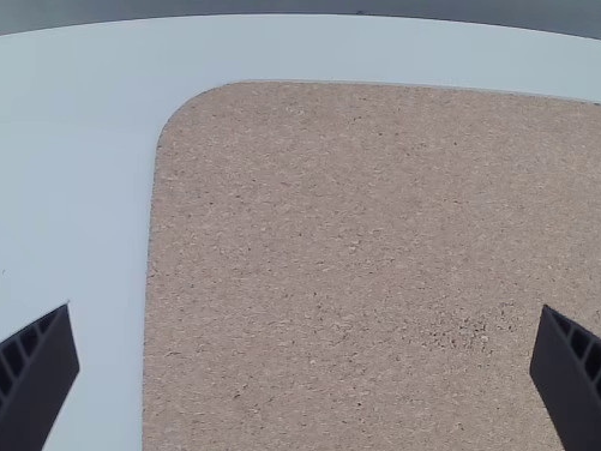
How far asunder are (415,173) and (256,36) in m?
0.10

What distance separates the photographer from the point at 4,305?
0.828 ft

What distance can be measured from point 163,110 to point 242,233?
2.82 inches

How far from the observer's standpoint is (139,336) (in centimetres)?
25.1

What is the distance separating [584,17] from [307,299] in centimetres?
57.1

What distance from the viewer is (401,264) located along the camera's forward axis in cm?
26.8

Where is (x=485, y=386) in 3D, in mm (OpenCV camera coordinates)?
(73, 63, 248)

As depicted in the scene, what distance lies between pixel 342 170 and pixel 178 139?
0.07 metres

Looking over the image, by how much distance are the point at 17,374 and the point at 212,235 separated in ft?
0.54

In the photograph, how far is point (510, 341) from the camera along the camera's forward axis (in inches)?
10.09

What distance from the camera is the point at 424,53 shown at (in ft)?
1.03

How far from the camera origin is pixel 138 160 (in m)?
0.28

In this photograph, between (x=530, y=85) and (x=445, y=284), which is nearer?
(x=445, y=284)

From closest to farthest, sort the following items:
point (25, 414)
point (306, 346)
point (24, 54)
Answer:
point (25, 414) → point (306, 346) → point (24, 54)

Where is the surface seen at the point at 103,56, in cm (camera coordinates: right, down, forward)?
(-9.7, -8.4, 30.4)

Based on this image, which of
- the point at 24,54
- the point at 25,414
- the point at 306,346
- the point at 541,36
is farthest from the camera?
the point at 541,36

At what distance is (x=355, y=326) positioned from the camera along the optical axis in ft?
0.84

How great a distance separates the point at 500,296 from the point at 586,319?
0.04 meters

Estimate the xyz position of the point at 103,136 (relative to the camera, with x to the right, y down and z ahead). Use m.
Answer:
(-0.089, -0.041, 0.286)

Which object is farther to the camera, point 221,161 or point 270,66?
point 270,66

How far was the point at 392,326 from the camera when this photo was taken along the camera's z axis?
25.7 cm

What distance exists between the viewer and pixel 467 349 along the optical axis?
254 millimetres
